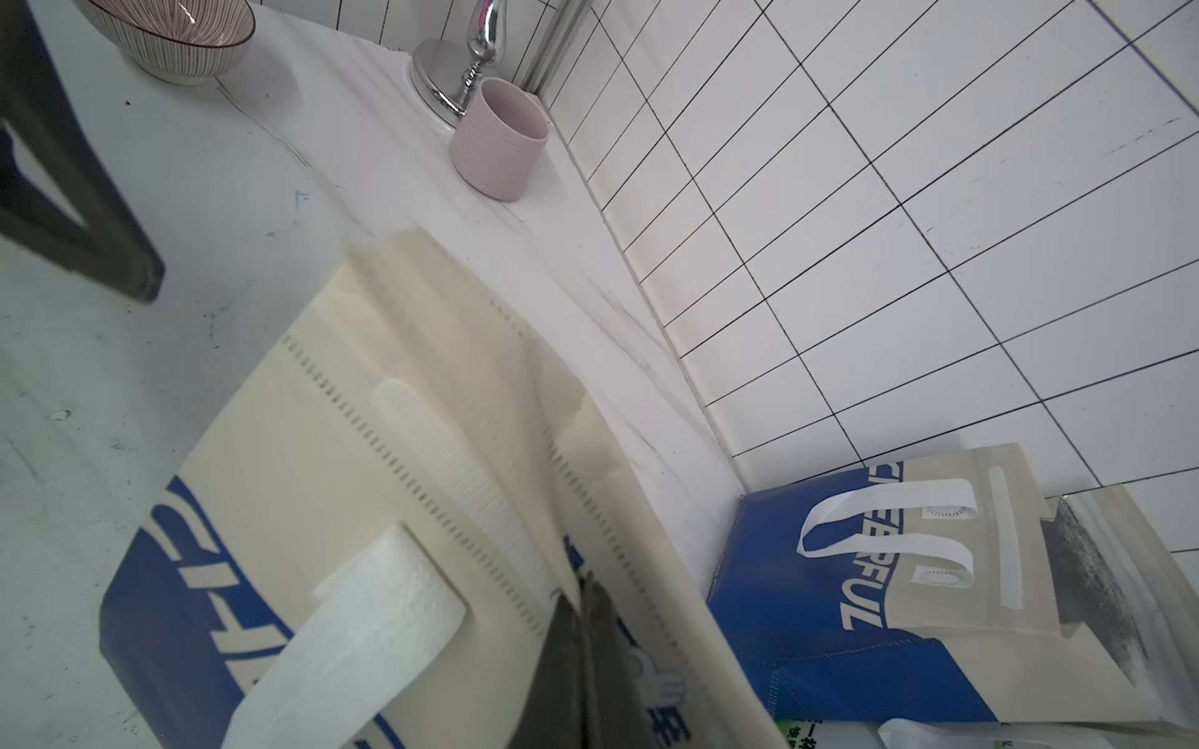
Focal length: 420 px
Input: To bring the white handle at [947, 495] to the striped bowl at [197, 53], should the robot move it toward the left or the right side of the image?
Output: Left
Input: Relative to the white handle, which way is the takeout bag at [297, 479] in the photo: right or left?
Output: Left
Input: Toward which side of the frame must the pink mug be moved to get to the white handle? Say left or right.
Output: Right
